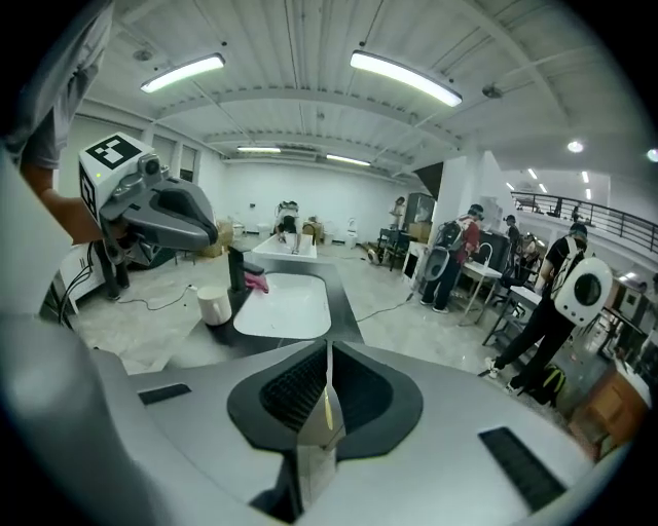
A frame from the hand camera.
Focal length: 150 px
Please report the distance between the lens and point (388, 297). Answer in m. 2.29 meters
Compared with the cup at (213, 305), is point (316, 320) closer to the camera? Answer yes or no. no
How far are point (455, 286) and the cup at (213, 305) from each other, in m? 2.95 meters
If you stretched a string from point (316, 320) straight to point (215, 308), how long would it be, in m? 0.31 meters
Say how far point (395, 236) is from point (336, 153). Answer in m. 2.77 meters
